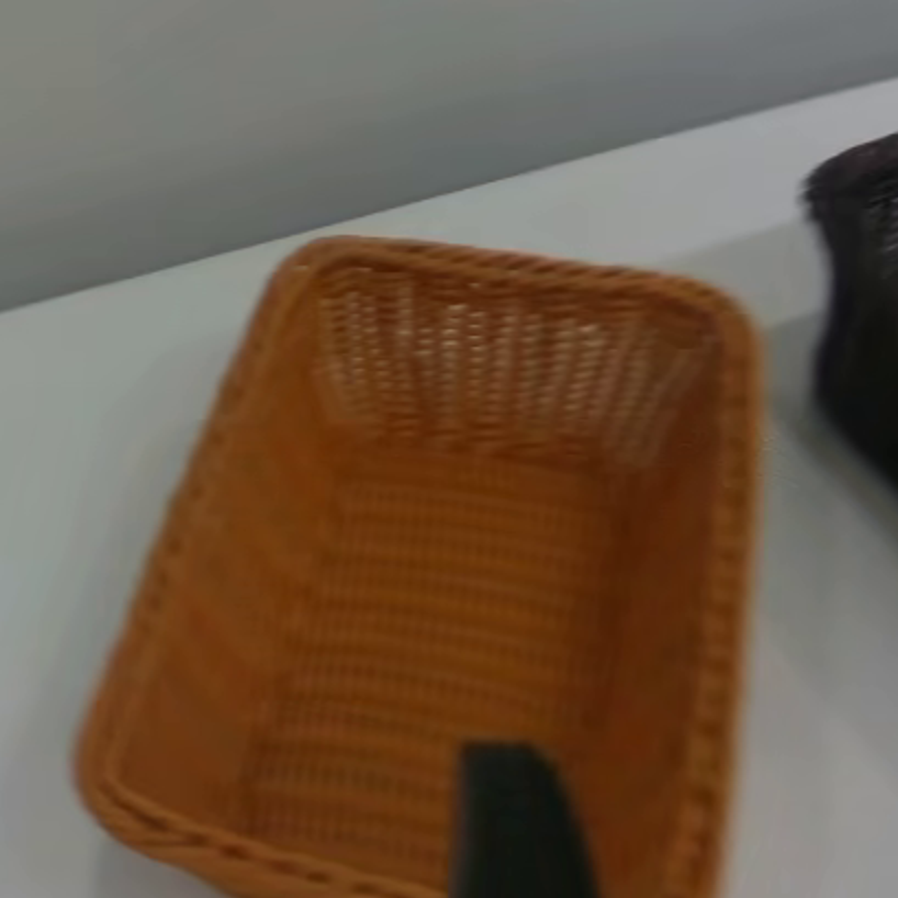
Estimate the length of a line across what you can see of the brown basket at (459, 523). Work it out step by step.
Real size ≈ 20.9 cm
Edges: (151, 564), (741, 642)
Size in pixels = √((741 - 151)² + (642 - 564)²) = 595 px
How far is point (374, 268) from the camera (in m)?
0.59
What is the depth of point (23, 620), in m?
0.61
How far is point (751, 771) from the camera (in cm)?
53.9
